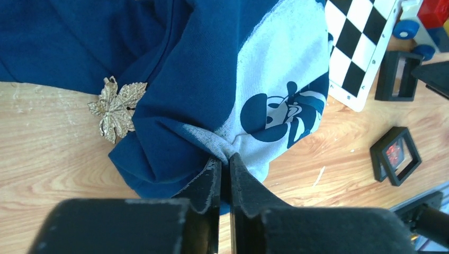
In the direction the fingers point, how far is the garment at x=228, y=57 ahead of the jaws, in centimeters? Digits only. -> 2.5
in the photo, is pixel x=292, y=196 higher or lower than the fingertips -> lower
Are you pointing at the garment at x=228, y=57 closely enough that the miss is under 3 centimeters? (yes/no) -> no
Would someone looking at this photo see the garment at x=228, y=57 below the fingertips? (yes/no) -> no
